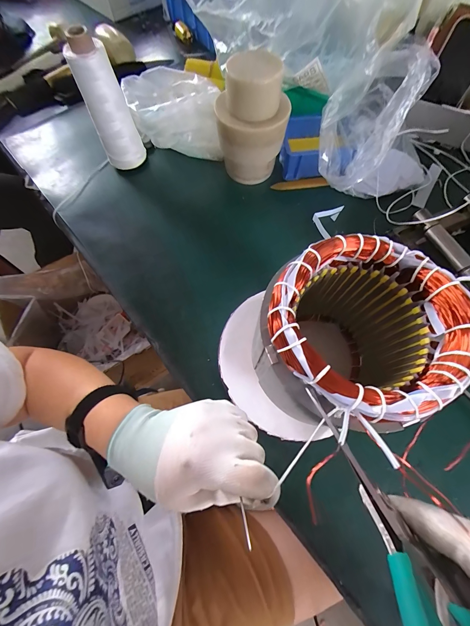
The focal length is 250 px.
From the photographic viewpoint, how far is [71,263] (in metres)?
0.754

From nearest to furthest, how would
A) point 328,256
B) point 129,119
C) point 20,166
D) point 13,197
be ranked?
point 328,256
point 129,119
point 20,166
point 13,197

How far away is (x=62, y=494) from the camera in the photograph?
223mm

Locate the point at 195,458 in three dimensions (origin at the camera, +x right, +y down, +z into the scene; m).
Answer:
(-0.029, 0.107, 0.186)

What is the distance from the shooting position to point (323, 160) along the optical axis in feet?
1.284

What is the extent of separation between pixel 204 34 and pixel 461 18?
463 millimetres

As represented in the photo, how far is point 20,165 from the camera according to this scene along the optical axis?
46.5 centimetres

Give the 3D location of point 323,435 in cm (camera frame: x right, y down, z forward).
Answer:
(10.3, 14.3, 29.4)

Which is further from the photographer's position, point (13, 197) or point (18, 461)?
point (13, 197)

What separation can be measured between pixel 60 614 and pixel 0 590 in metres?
0.042

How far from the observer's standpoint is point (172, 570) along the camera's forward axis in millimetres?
352

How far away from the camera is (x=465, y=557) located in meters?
0.118

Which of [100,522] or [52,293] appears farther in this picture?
[52,293]

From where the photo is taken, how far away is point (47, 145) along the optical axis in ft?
1.592

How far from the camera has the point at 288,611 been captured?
382mm

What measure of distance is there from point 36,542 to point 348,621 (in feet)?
3.769

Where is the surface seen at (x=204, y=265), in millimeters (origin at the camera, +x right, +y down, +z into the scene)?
(-53, -82, 434)

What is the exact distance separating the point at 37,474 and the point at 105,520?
0.286 ft

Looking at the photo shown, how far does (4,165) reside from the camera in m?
0.687

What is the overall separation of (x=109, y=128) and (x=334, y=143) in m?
0.354

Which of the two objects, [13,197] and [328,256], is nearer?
[328,256]

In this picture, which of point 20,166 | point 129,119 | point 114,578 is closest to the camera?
point 114,578

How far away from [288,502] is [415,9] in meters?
0.766
